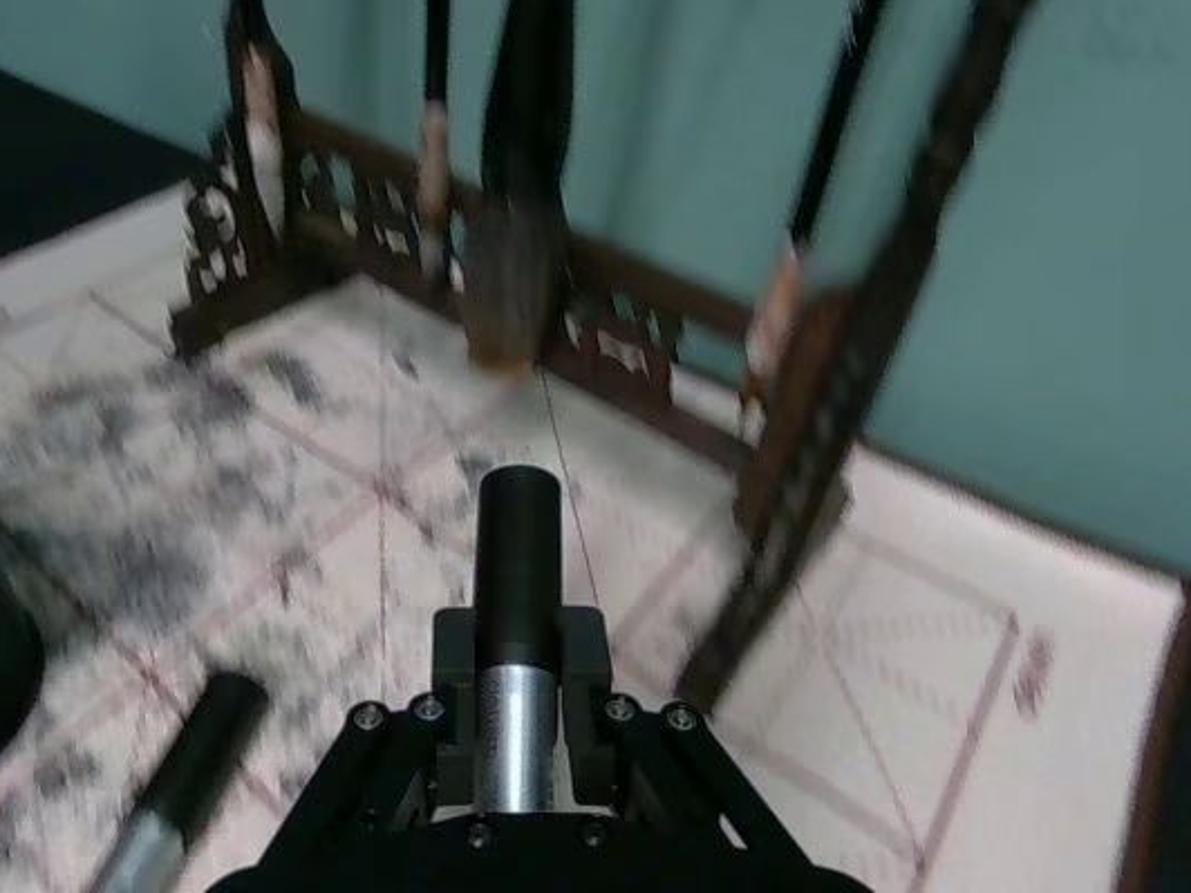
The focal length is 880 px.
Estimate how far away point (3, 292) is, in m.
0.36
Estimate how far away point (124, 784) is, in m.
0.21
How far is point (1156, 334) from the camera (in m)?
0.30
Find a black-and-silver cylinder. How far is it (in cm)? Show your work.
Location: (518, 511)
Opposite edges: (475, 640), (558, 640)
Size in pixels = 558 - 475 = 83 px
True size ~ 1.5 cm
Distance from the camera = focal length * true size / size in pixels = 880 * 1.5 / 83 = 15.9 cm
